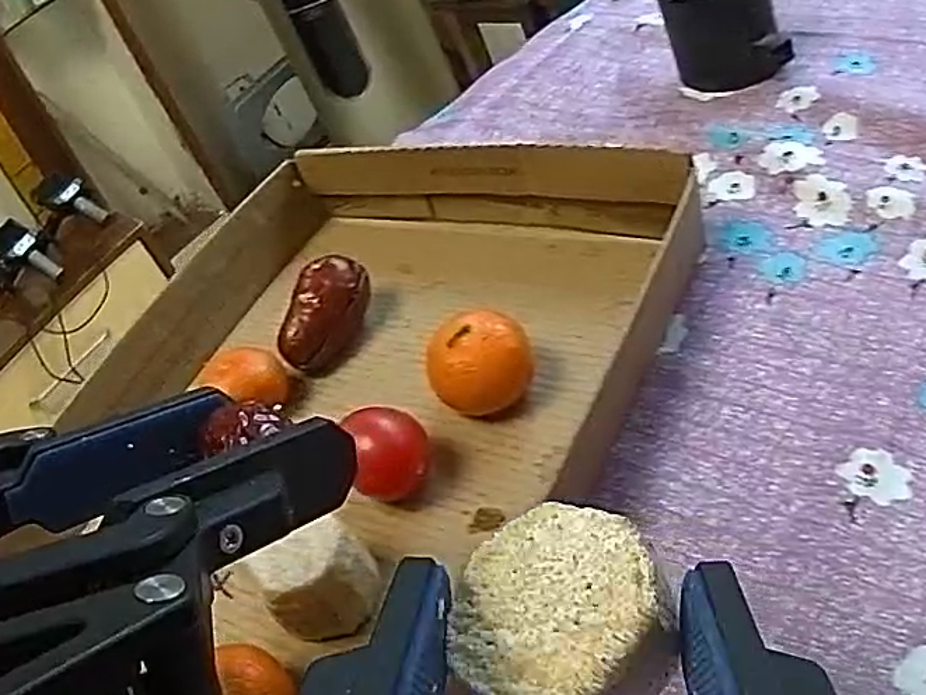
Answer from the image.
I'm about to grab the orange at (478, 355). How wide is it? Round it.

It's about 3 cm across.

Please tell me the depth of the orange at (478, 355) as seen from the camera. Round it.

It's roughly 27 cm from the lens.

